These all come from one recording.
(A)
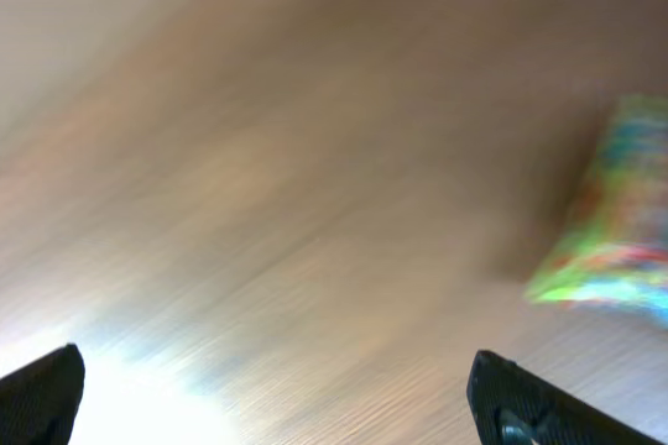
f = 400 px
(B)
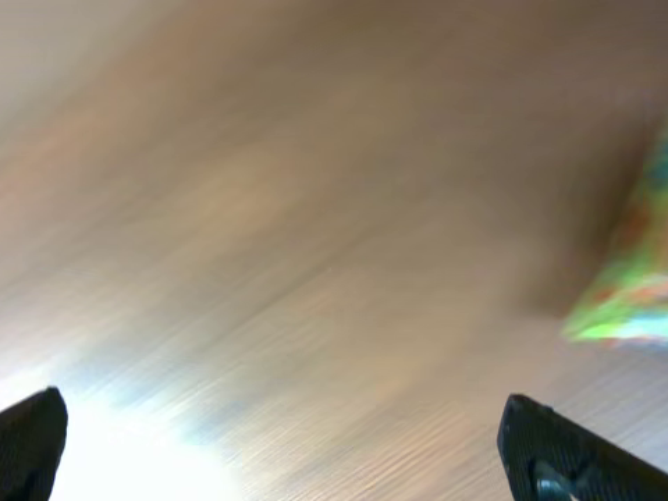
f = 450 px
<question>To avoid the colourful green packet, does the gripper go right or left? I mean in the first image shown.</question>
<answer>left</answer>
